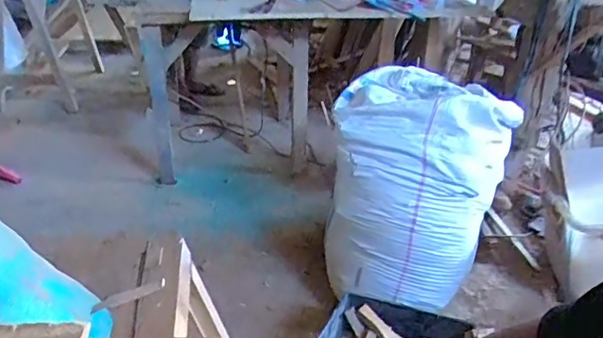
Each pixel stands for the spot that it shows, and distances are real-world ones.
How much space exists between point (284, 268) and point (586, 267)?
93.6 cm

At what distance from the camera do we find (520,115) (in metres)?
1.452

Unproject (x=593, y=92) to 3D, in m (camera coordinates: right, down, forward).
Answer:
(1.096, -0.286, 2.013)

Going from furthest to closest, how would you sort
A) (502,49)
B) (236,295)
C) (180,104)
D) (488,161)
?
(180,104) → (502,49) → (236,295) → (488,161)

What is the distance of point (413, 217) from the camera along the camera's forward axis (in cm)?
139.3

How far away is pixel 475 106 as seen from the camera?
1.355m

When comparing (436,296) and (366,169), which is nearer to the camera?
(366,169)

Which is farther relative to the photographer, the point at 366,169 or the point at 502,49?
the point at 502,49

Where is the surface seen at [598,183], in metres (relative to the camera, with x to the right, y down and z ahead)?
(0.905, 0.045, 1.631)

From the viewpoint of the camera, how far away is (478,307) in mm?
1644

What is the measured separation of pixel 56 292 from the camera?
1227 millimetres

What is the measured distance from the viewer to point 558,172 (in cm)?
158.0

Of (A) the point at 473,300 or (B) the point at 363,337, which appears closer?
(B) the point at 363,337

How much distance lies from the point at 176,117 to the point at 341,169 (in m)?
1.307

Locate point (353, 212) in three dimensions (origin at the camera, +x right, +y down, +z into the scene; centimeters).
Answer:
(14.1, 12.1, 147.0)

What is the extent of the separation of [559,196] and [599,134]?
1032mm

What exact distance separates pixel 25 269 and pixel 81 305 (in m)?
0.148

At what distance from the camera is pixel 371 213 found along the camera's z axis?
1442mm

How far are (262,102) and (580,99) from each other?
1.434 m

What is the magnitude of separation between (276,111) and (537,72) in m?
1.393

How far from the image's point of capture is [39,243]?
1.874 m

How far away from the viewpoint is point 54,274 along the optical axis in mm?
1284

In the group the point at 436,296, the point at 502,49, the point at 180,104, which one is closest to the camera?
the point at 436,296
